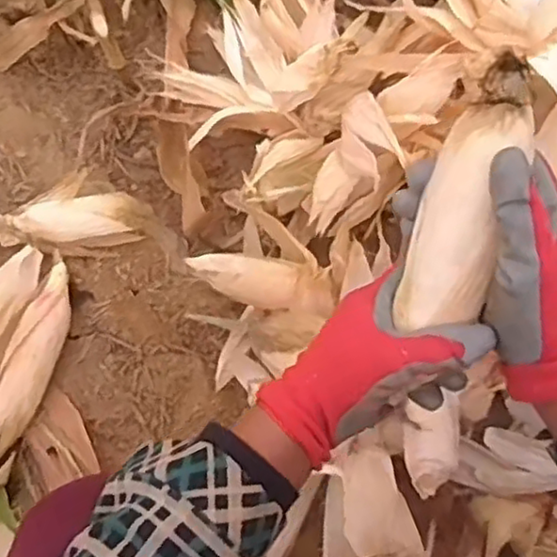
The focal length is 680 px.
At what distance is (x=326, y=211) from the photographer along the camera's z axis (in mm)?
876

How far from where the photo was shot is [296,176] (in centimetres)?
92.9

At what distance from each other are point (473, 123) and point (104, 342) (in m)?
0.67

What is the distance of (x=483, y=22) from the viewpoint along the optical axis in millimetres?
867

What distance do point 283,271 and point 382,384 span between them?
46.4cm

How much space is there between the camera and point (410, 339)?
0.39 metres

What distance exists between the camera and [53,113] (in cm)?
110.3

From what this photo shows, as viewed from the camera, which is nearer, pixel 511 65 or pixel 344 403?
pixel 511 65

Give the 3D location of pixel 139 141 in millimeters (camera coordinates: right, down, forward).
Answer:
(-223, -219, 1084)

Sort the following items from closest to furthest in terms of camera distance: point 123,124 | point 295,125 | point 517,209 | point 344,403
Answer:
point 517,209 < point 344,403 < point 295,125 < point 123,124

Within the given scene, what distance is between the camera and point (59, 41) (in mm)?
1158

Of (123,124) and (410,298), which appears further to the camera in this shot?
(123,124)

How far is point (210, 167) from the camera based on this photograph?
1.07 meters

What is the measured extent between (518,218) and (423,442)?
0.46 m

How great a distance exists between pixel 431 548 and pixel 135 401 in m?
0.41

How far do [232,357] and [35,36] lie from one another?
0.61m

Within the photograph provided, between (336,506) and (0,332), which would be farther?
(0,332)

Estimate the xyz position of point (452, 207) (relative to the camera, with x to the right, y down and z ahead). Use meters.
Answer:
(0.096, -0.039, 0.378)

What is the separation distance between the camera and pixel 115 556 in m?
0.37

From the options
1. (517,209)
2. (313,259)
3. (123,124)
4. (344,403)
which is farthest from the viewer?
(123,124)

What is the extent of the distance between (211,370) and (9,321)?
0.897 feet

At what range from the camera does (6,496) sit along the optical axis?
84.4 centimetres

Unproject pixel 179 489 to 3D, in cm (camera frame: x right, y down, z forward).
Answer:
(-5.7, 12.0, 38.4)
